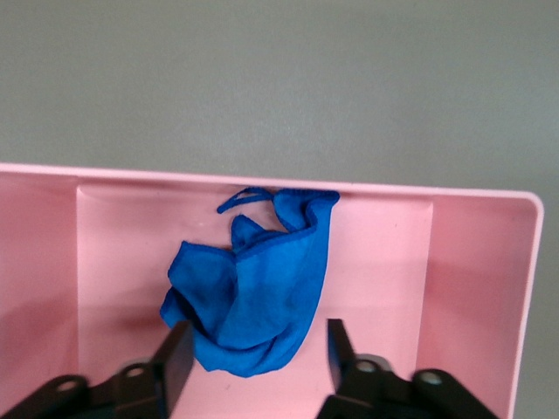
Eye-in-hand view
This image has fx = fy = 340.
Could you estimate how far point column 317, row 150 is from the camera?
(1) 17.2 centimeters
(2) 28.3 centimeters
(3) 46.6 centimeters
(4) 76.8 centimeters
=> 2
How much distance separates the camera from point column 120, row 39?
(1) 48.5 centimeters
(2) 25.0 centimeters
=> 2
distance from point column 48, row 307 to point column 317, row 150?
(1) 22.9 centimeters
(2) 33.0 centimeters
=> 1
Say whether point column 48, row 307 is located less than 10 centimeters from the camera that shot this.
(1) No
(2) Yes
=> 1
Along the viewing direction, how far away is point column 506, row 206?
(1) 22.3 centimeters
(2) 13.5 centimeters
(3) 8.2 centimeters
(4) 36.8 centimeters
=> 1
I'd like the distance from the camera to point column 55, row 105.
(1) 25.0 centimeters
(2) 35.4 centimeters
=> 1
